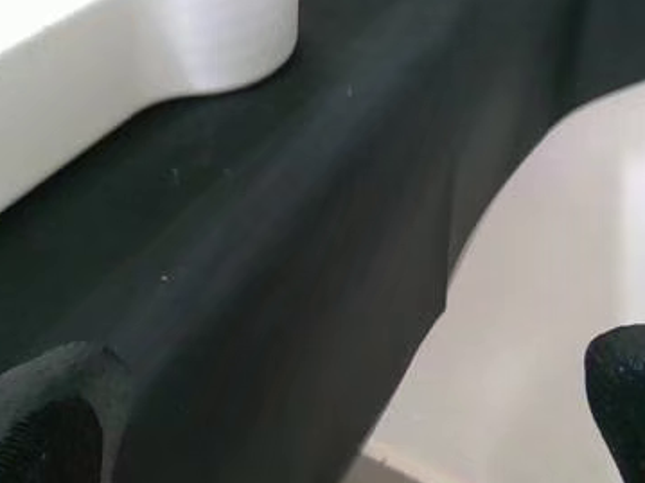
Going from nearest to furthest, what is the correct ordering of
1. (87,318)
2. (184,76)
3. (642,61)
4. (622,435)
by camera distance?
(622,435), (87,318), (184,76), (642,61)

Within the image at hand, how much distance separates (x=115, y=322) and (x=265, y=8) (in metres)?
0.11

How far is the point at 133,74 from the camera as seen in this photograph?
214 millimetres

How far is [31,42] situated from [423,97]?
0.445 ft

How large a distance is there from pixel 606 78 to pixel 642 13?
0.123 ft

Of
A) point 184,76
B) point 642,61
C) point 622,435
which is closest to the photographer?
point 622,435

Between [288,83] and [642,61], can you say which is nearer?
[288,83]

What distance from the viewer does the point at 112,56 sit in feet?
0.67

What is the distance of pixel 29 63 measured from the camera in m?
0.18

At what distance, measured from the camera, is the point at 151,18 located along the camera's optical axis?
8.24 inches

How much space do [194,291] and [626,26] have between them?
0.32 metres

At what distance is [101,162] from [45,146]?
0.086 ft

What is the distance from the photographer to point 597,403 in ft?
0.33

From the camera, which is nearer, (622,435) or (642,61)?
(622,435)

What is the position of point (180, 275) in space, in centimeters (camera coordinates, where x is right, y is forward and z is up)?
(-3.5, 18.2, -0.9)

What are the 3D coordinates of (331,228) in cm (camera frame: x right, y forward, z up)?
(0.3, 22.1, 0.4)

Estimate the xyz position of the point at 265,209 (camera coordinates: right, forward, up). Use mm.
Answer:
(-16, 203, 9)

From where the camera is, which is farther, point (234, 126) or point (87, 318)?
point (234, 126)

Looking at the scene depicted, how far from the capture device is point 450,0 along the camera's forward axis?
0.955 feet

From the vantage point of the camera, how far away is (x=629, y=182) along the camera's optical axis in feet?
1.56

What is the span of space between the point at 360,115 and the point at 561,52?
201mm

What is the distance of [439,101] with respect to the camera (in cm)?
27.4

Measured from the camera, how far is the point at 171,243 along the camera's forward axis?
0.19 m
